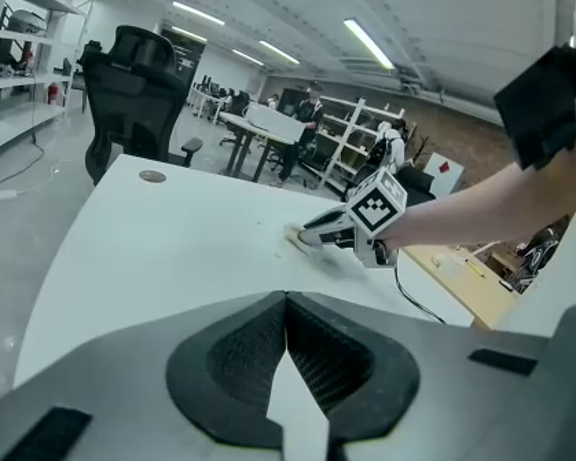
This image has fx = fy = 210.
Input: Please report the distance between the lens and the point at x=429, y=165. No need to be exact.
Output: 9 ft.
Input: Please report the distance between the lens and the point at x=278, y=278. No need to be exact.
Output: 1 ft.
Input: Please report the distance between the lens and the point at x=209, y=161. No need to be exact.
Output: 9 ft.
